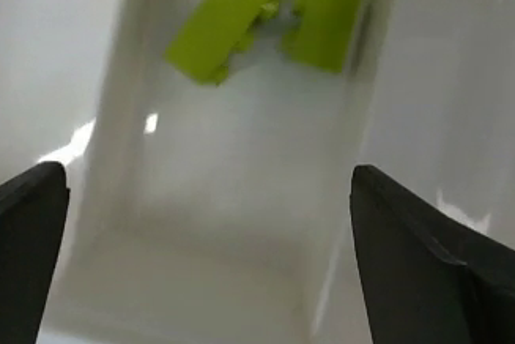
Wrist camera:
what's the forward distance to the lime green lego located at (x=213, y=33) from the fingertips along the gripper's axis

0.082m.

